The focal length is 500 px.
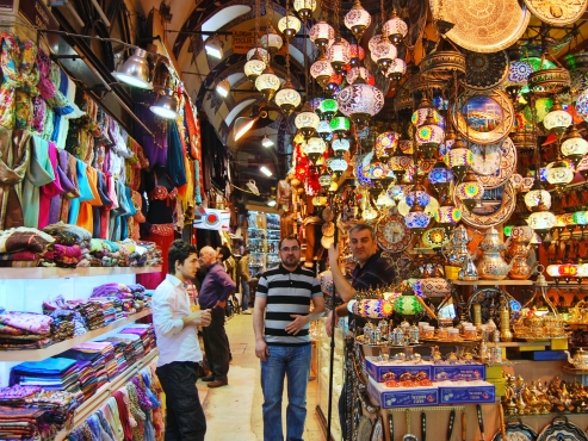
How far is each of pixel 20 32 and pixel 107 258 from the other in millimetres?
1399

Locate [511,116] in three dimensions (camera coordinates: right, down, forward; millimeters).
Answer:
(1746, -839, 3969)

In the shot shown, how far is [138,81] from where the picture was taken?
3289 millimetres

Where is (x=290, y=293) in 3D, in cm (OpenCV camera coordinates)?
(-2, 52, 350)

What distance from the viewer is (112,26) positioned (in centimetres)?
463

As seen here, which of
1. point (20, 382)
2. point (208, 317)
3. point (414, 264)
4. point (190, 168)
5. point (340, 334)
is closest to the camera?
point (20, 382)

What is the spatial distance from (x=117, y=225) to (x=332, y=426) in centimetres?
242

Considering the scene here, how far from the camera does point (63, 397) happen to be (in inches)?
89.6

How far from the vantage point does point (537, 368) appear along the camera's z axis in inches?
122

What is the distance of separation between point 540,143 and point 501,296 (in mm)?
3993

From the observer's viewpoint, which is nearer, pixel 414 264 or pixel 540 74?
pixel 540 74

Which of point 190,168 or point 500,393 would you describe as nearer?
point 500,393

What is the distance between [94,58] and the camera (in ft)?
12.8

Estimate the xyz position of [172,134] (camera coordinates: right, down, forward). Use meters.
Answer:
(-1.34, -0.95, 5.48)

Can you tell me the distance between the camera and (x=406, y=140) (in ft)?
17.4

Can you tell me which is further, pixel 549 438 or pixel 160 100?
pixel 160 100

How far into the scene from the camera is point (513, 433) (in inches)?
107

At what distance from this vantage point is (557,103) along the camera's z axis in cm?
354

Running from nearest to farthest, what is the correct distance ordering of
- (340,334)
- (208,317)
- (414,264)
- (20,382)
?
(20,382) < (208,317) < (340,334) < (414,264)

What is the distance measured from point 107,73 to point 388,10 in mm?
2514

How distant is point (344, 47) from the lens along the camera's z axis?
3.63m

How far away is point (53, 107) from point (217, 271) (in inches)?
107

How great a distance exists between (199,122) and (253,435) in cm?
557
